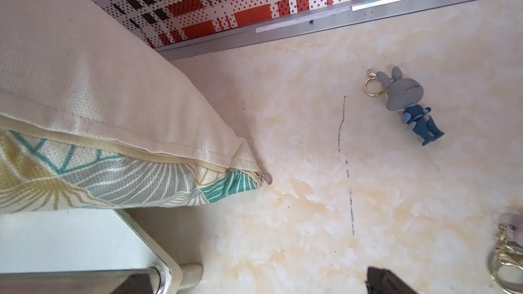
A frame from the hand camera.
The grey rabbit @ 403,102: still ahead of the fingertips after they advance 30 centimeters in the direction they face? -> No.
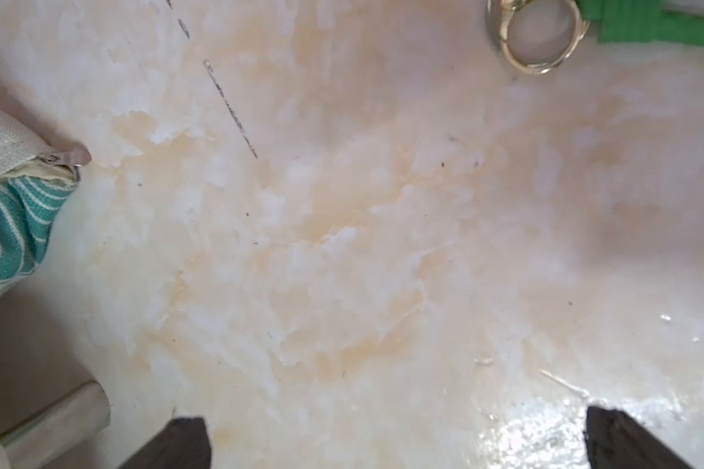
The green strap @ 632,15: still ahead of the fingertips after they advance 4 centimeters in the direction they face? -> Yes.
